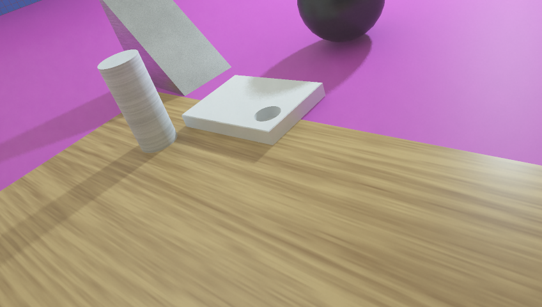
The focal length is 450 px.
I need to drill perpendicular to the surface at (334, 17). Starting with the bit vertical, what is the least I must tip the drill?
approx. 84 deg
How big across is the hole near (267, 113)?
approx. 0.017 metres
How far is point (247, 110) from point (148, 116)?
approx. 0.062 metres
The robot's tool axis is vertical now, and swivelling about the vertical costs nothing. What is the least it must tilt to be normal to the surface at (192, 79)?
approx. 46 deg
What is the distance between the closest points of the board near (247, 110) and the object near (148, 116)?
approx. 0.008 metres
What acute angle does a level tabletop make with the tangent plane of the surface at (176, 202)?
approx. 0 deg
